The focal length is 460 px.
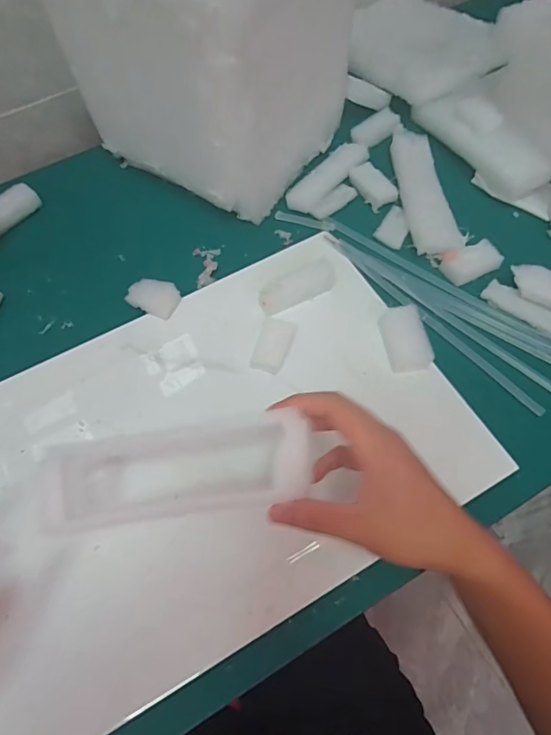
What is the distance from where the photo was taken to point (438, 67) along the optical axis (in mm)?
584

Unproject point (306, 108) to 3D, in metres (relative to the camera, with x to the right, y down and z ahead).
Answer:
(0.033, -0.276, 0.494)

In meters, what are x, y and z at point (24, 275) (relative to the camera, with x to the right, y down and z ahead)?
(-0.272, -0.100, 0.504)

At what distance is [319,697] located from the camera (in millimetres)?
470

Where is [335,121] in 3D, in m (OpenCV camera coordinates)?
(0.073, -0.298, 0.564)

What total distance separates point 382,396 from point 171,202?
1.107ft

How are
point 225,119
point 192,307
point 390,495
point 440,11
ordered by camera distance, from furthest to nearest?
1. point 440,11
2. point 192,307
3. point 225,119
4. point 390,495

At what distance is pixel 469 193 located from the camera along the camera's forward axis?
0.538 m

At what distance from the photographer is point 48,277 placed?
0.504m

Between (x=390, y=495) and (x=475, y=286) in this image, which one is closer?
(x=390, y=495)

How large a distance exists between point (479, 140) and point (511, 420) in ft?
1.072

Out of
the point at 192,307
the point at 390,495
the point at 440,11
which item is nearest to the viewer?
the point at 390,495

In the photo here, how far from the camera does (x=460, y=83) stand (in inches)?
22.08

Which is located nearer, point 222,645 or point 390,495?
point 390,495

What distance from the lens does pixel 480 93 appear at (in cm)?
53.7

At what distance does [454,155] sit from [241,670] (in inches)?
22.23

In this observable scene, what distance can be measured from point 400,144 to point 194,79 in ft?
0.863

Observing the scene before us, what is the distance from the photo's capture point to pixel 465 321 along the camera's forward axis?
454 mm

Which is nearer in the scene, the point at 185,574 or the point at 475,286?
the point at 185,574

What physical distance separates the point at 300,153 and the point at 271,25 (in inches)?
6.43

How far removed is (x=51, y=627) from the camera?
34.3 centimetres

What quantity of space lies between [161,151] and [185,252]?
4.20 inches

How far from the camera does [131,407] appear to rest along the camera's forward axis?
0.420m
